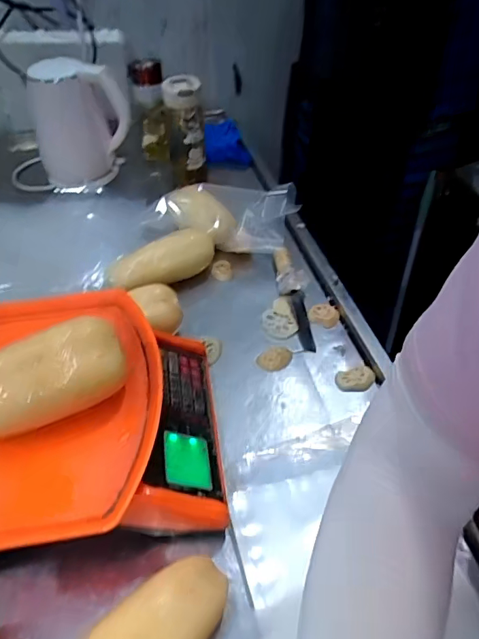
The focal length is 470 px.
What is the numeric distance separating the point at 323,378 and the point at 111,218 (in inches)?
19.45

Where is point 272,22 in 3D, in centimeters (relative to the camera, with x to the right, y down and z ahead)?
(5.1, -45.7, 70.4)

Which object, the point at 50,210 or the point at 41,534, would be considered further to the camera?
the point at 50,210

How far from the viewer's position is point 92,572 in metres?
0.464

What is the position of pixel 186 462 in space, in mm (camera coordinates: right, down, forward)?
(-56, 149, 491)

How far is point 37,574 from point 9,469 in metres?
0.126

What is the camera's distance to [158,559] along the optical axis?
0.474 metres

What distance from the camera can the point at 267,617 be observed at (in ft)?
1.396

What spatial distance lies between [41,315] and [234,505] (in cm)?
30.5

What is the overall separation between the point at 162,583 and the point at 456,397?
0.966 feet

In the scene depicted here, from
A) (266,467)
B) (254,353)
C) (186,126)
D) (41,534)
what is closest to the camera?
(41,534)

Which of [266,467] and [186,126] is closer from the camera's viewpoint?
[266,467]

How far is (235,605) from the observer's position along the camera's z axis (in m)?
0.436

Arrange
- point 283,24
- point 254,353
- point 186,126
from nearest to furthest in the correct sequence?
1. point 254,353
2. point 283,24
3. point 186,126

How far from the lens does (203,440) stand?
51.8 cm

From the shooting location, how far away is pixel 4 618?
1.425 feet

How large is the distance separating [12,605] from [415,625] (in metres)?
0.363

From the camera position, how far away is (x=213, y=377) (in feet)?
2.007

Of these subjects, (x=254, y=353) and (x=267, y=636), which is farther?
(x=254, y=353)

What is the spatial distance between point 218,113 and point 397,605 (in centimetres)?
110.4

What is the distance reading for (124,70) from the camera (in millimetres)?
977

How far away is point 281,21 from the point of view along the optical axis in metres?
0.705

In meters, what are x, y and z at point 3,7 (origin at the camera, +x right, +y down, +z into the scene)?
(-0.463, -0.611, 0.893)
